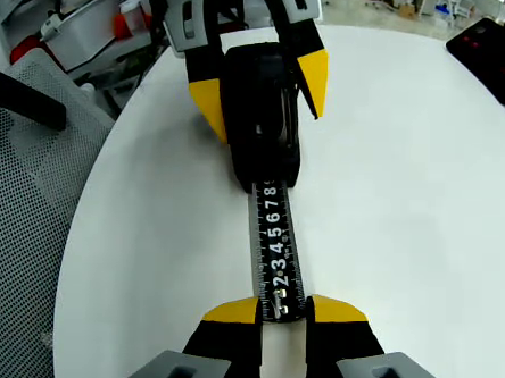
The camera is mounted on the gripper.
### Hey, how wide's the tape measure in inches? Roughly is fine. Spell it out.
one inch

### Find the distance between the tape measure and the camera. In inches, please. Roughly is fine. Spell it out.
five inches

